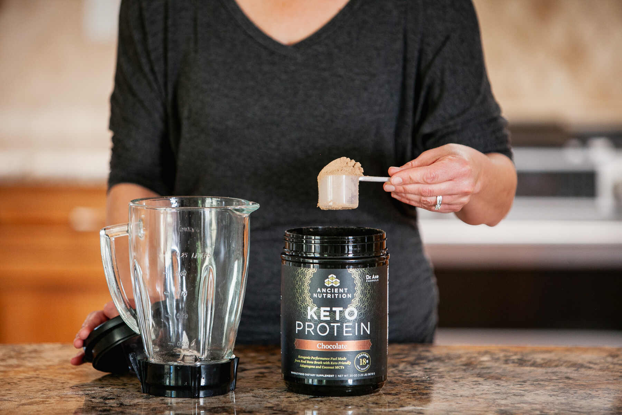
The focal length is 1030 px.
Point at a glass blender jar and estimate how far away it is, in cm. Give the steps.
Location: (183, 290)
Opposite edges: (181, 196), (185, 396)
Size in the image = sqrt((185 - 181)**2 + (396 - 196)**2) = 200 px
Real size ~ 22.9 cm
Distance from the camera = focal length * real size / size in the image = 1030 * 22.9 / 200 = 117.9 cm
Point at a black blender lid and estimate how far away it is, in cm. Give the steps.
Location: (109, 346)
Opposite edges: (101, 370), (120, 316)
Size in the image = sqrt((120 - 101)**2 + (370 - 316)**2) = 57 px
Real size ~ 6.9 cm
Distance from the camera = focal length * real size / size in the image = 1030 * 6.9 / 57 = 124.7 cm
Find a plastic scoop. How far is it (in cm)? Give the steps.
Location: (341, 191)
Opposite edges: (317, 198), (389, 177)
Size in the image = sqrt((389 - 317)**2 + (198 - 177)**2) = 75 px
Real size ~ 9.5 cm
Distance from the camera = focal length * real size / size in the image = 1030 * 9.5 / 75 = 130.5 cm
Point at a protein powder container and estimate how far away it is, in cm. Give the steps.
Location: (334, 311)
Opposite edges: (334, 394), (335, 226)
Size in the image = sqrt((335 - 334)**2 + (394 - 226)**2) = 168 px
Real size ~ 18.5 cm
Distance from the camera = focal length * real size / size in the image = 1030 * 18.5 / 168 = 113.4 cm
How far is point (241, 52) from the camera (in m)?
1.59
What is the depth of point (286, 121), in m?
1.57
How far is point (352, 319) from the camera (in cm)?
113.6
